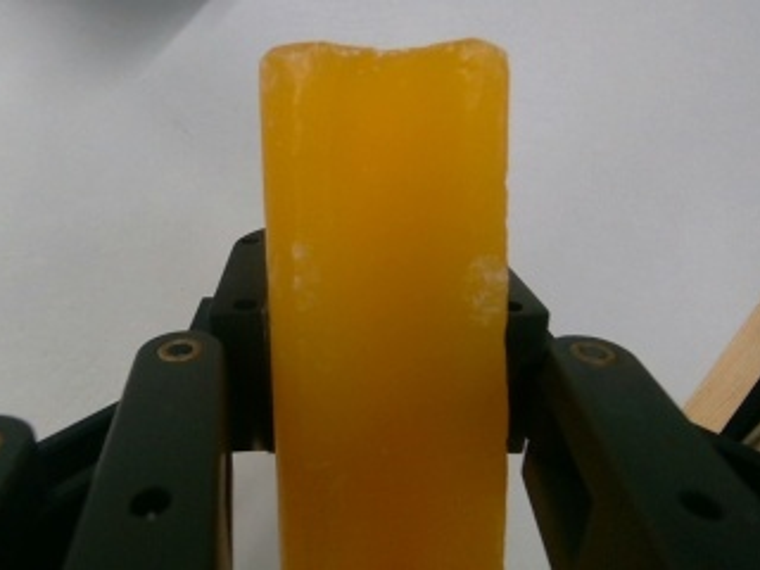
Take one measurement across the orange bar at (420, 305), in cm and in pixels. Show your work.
True size ≈ 3.4 cm
Opposite edges: (271, 305), (504, 305)
Apparent size = 504 - 271 = 233 px
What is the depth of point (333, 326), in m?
0.07
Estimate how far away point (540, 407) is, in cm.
8.0
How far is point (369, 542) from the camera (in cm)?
7.8
